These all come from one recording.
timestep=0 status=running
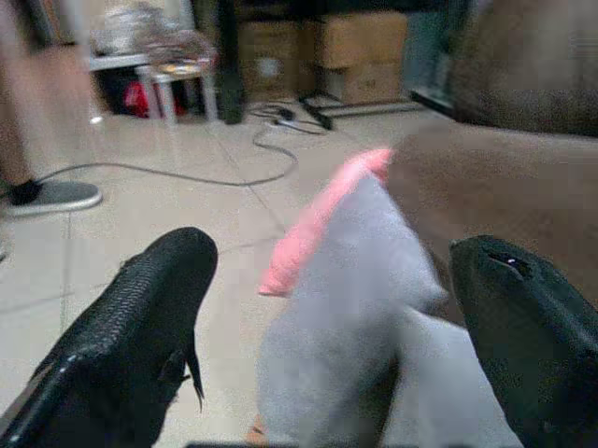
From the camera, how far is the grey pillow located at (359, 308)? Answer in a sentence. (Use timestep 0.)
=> It's about 426mm away.
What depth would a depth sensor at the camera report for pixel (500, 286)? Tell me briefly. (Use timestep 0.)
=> Somewhere near 77mm.
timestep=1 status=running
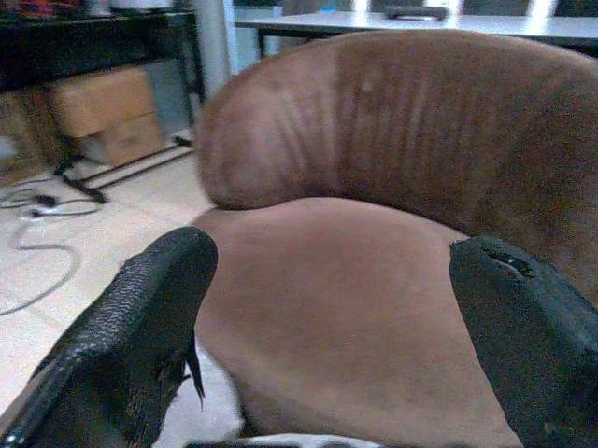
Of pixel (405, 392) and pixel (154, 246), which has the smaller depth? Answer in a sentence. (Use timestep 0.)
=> Pixel (154, 246) is nearer.
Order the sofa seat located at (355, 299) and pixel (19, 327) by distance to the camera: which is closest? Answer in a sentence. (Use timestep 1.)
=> The nearer one is the sofa seat located at (355, 299).
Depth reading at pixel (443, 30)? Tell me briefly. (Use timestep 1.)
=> Roughly 827mm from the viewpoint.
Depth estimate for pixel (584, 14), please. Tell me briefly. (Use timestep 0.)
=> 636mm, roughly.
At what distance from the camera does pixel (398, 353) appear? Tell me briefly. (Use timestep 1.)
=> 505mm or so.
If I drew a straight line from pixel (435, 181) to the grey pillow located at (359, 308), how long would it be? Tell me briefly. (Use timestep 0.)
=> Best guess: 219mm.
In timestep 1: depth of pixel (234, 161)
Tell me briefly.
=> Depth: 824mm.
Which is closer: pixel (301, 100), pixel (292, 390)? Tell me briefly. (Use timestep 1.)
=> Going with pixel (292, 390).
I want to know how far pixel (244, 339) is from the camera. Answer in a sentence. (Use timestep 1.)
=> I'd say 553mm.
